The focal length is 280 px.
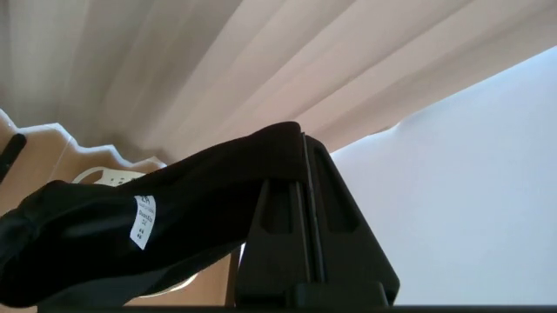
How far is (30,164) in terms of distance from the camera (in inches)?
37.95

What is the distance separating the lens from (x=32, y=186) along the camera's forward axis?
0.951 m

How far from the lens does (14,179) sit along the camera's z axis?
3.023 ft

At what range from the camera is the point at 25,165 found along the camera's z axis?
0.954 m
